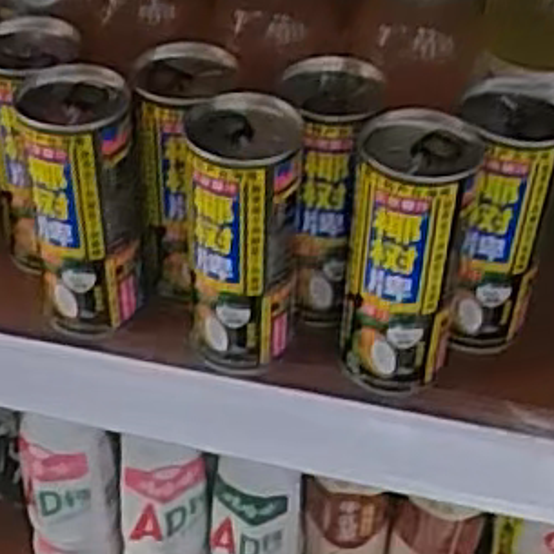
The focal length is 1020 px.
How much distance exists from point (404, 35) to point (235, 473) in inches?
11.86

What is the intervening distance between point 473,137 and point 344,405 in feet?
0.477

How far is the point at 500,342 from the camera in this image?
20.44 inches

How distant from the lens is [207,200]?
0.441 meters

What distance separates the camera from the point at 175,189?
0.489 m

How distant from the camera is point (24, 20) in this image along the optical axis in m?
0.510

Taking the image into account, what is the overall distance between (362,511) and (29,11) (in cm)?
37.5

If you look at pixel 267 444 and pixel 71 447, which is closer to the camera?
pixel 267 444

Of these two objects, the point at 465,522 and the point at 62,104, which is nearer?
the point at 62,104

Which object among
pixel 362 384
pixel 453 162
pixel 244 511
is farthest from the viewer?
pixel 244 511

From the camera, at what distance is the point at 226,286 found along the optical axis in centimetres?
47.3

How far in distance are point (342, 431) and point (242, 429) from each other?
5.1 cm

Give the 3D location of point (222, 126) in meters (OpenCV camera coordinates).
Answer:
(-0.024, -0.068, 0.452)

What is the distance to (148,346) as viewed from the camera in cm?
52.1

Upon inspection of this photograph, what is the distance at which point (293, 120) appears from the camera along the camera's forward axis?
454 millimetres

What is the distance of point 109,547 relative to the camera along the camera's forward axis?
72.9 cm

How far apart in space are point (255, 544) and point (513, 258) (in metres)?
0.286

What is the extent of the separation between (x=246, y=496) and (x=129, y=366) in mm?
168

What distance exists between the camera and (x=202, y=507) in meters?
0.688

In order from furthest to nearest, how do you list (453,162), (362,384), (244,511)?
(244,511), (362,384), (453,162)

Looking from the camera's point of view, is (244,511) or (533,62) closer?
(533,62)

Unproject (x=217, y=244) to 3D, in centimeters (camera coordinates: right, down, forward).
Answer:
(-2.7, -1.5, 45.6)

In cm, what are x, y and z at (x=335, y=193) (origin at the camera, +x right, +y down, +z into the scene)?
(2.7, -3.9, 48.0)
